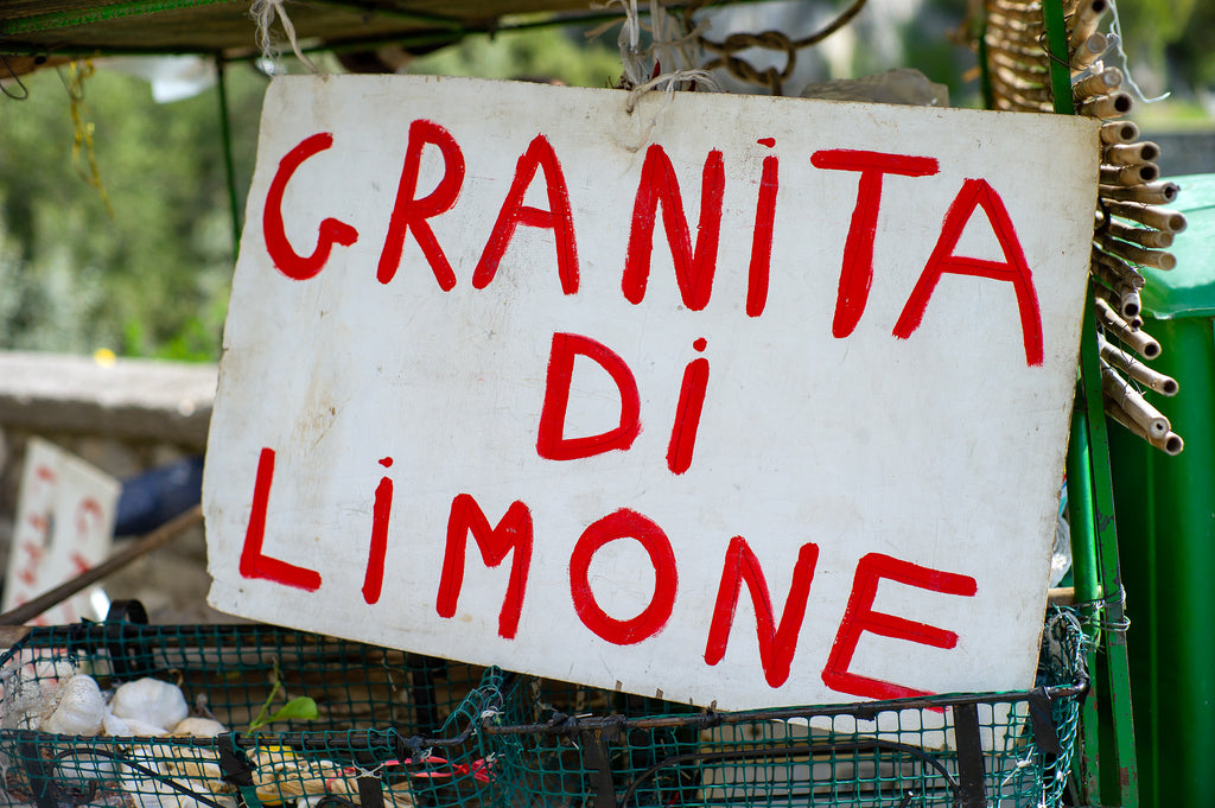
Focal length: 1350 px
The metal bar seen at (1109, 586) appears at a camera distance of 0.91 metres.
The camera depth at the handmade sign seen at (654, 387) is 0.94 metres.
When the green metal pole seen at (228, 156) and the bamboo tube seen at (1147, 215) are compared by distance to the camera, the closer is the bamboo tube.
Relative to the camera, the spot at (53, 562) sits at a depth of 1.89 metres.
The green metal pole seen at (228, 156) and the metal bar seen at (1109, 586) are 1.04 metres apart.
In camera coordinates, the spot at (930, 419) has a depth of 0.91 metres.
